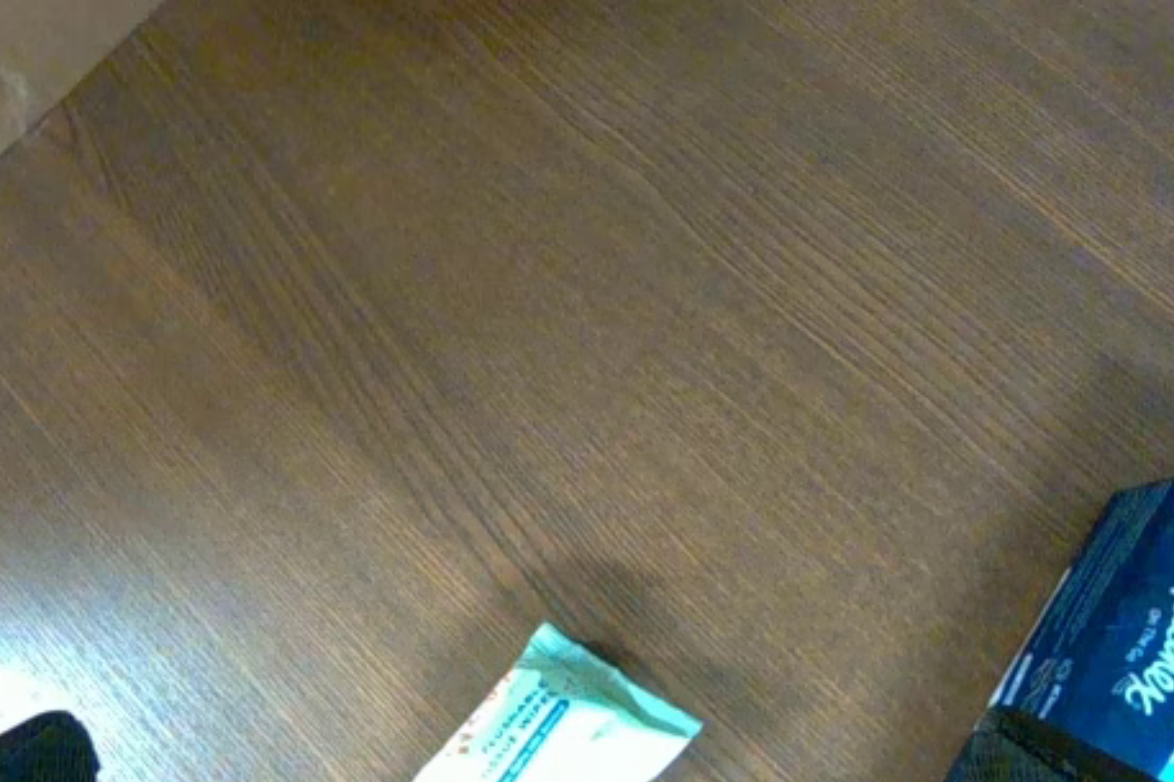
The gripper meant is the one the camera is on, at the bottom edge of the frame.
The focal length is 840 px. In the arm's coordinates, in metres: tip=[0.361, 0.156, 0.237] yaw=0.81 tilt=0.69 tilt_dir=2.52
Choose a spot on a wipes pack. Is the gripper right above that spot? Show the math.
Wipes pack: pixel (567, 739)
Spot straight below the gripper: (620, 689)
Error right in the image ≈ -0.018 m
Error up in the image ≈ -0.017 m
Image right, in the arm's axes = (cos(yaw), sin(yaw)) = (cos(0.81), sin(0.81)) = (0.689, 0.724)
Image up, in the arm's axes = (-sin(yaw), cos(yaw)) = (-0.724, 0.689)
Move = error right · image right + error up · image up = -0.018 · (0.689, 0.724) + (-0.017) · (-0.724, 0.689) = (0.000, -0.025) m
New position = tip + move = (0.361, 0.156) + (0.000, -0.025) = (0.361, 0.131) m
Length of the move = √(0.000² + (-0.025)²) = 0.025 m
Lined up (within 0.02 m)? 0.025 ≥ 0.02, so no
